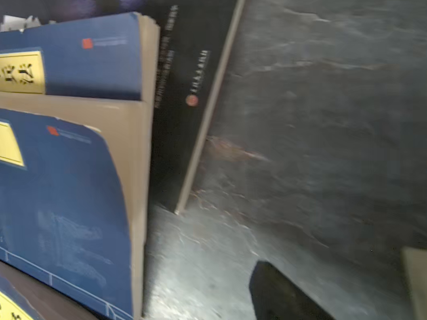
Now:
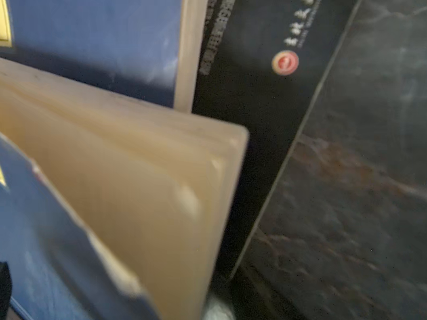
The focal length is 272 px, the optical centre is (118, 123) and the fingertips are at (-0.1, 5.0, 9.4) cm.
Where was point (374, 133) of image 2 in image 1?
[235, 130]
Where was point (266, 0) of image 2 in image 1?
[181, 72]
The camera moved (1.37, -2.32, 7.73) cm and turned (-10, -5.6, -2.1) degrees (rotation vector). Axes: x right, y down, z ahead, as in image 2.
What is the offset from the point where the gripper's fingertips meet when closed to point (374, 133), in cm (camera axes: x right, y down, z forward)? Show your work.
Match in image 1: (235, 130)
Lens distortion: small
Corrected for the turn = (235, 130) rotated by (10, 5.6, 2.1) degrees = (270, 86)
Parallax in x = 270 - 374 = -104 px
Pixels from centre = 270 - 118 = 152 px
Depth = (focal length × move right - pixels from centre × move ahead) / parallax = (272 × 1.37 - 152 × 7.73) / (-104) = (372.64 - 1174.96) / (-104) = -802.32 / (-104) = 7.7 cm
Right of the camera = (x - centre x) × depth / focal length = (374 - 118) × 7.7 / 272 = 7.2 cm
Down from the camera = (y - centre y) × depth / focal length = (133 - 123) × 7.7 / 272 = 0.3 cm
Offset = (right, down, depth) - fingertips = (7.2, 0.3, 7.7) - (-0.1, 5.0, 9.4) = (7.3, -4.7, -1.7) cm
Would closing now pinch that exact spot? no
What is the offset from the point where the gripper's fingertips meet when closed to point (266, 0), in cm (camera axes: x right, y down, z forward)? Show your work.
Match in image 1: (181, 72)
Lens distortion: small
Corrected for the turn = (181, 72) rotated by (10, 5.6, 2.1) degrees = (217, 21)
Parallax in x = 217 - 266 = -49 px
Pixels from centre = 217 - 118 = 99 px
Depth = (focal length × move right - pixels from centre × move ahead) / parallax = (272 × 1.37 - 99 × 7.73) / (-49) = (372.64 - 765.27) / (-49) = -392.63 / (-49) = 8.0 cm
Right of the camera ≈ 4.3 cm
Down from the camera ≈ -3.4 cm
Offset = (right, down, depth) - fingertips = (4.3, -3.4, 8.0) - (-0.1, 5.0, 9.4) = (4.4, -8.4, -1.4) cm
Would closing now pinch that exact spot? no
